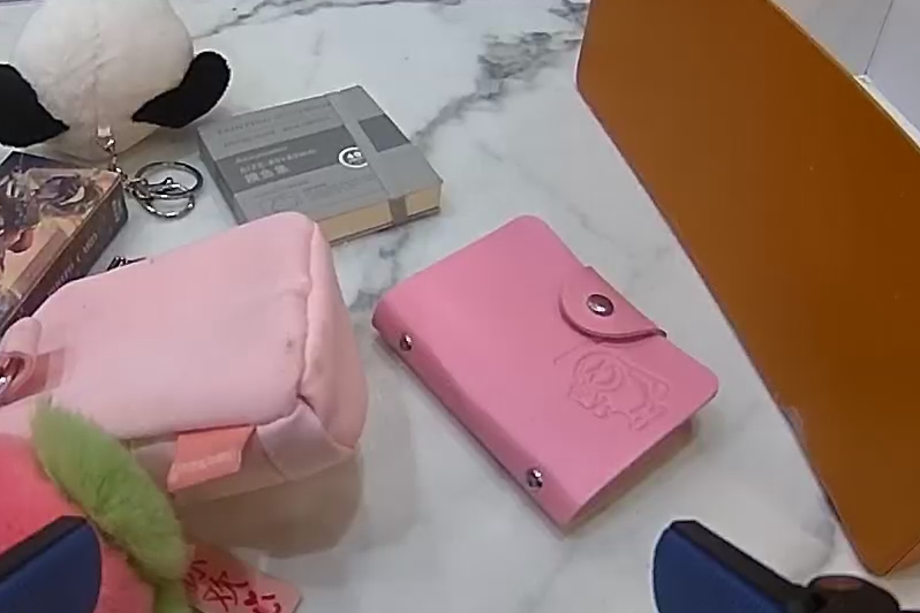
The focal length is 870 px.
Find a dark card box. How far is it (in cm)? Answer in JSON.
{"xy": [10, 239], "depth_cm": 30.3}
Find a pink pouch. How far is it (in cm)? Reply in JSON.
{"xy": [201, 342], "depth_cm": 23.3}
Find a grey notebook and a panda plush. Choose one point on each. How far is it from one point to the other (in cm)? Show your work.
Grey notebook: pixel (322, 164), depth ≈ 35.1 cm
Panda plush: pixel (103, 66), depth ≈ 33.3 cm
Gap in the image plane ≈ 9.9 cm
Depth gap = 35.1 − 33.3 = 1.8 cm
Distance = √(gap in the image plane² + depth gap²) = √(9.9² + 1.8²) = 10.1 cm
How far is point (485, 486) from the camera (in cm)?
27.0
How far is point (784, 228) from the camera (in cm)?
28.0
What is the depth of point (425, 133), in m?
0.397
